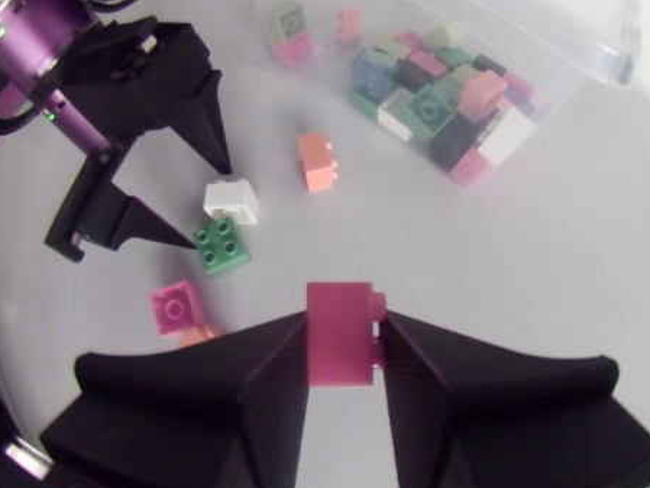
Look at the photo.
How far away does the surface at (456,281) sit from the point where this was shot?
222mm
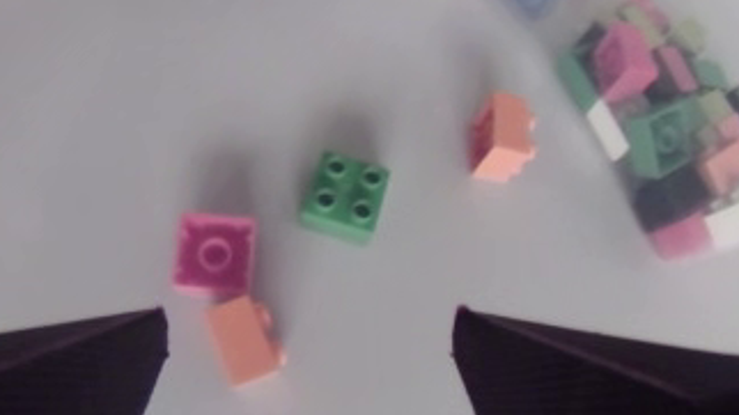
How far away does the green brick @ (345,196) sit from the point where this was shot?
225mm
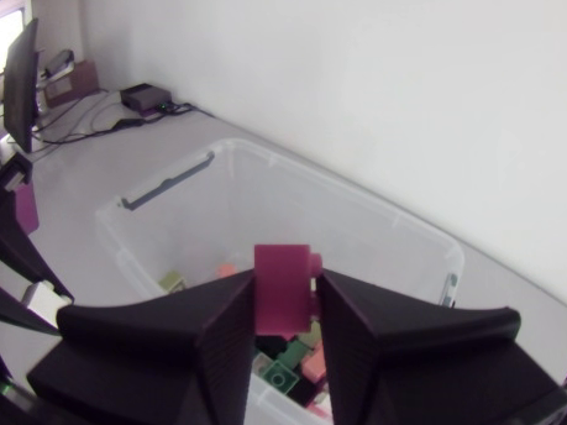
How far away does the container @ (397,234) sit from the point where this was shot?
234mm
